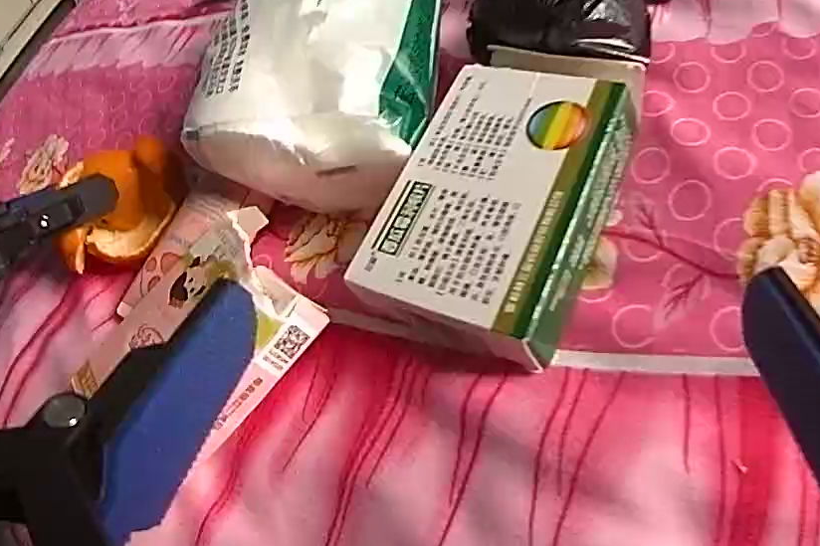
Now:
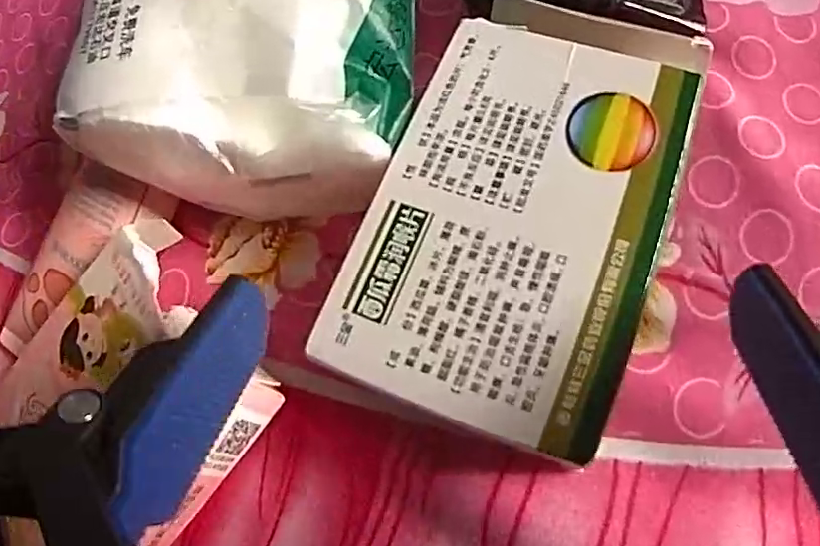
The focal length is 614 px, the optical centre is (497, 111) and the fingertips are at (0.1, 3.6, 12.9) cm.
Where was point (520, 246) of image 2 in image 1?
[489, 200]
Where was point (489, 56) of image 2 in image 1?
[479, 87]
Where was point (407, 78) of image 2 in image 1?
[422, 103]
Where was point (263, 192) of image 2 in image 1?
[325, 183]
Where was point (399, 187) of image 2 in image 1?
[414, 172]
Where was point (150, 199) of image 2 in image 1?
[249, 200]
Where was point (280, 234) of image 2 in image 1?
[339, 226]
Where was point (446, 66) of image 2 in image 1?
[451, 95]
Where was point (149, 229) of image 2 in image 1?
[245, 217]
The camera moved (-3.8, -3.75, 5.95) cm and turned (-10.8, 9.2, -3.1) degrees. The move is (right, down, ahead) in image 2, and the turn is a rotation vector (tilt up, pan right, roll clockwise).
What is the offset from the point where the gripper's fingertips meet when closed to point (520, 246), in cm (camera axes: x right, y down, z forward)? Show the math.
Same point in image 1: (489, 200)
Lens distortion: small
Without the rotation = (489, 200) rotated by (10.8, -9.2, 3.1) degrees = (388, 81)
Disparity in y = 81 - 246 = -165 px
Pixels from centre = 81 - 111 = -30 px
Depth = (focal length * move down - pixels from centre * move ahead) / disparity = (614 * (-3.75) - (-30) * 5.95) / (-165) = (-2302.5 - (-178.5)) / (-165) = -2124 / (-165) = 12.9 cm
Right of the camera = (x - centre x) * depth / focal length = (520 - 497) * 12.9 / 614 = 0.5 cm
Down from the camera = (y - centre y) * depth / focal length = (246 - 111) * 12.9 / 614 = 2.8 cm
From the fingertips = (right, down, depth) - fingertips = (0.5, 2.8, 12.9) - (0.1, 3.6, 12.9) = (0.4, -0.8, 0.0) cm
Between the fingers? yes
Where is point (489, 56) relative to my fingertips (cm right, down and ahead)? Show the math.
Same point in image 1: (479, 87)
Lens distortion: small
Without the rotation = (479, 87) rotated by (10.8, -9.2, 3.1) degrees = (382, -37)
Disparity in x = 382 - 489 = -107 px
Pixels from centre = 382 - 497 = -115 px
Depth = (focal length * move right - pixels from centre * move ahead) / disparity = (614 * (-3.8) - (-115) * 5.95) / (-107) = (-2333.2 - (-684.25)) / (-107) = -1648.95 / (-107) = 15.4 cm
Right of the camera = (x - centre x) * depth / focal length = (489 - 497) * 15.4 / 614 = -0.2 cm
Down from the camera = (y - centre y) * depth / focal length = (56 - 111) * 15.4 / 614 = -1.4 cm
From the fingertips = (right, down, depth) - fingertips = (-0.2, -1.4, 15.4) - (0.1, 3.6, 12.9) = (-0.3, -5.0, 2.5) cm
Between the fingers? no
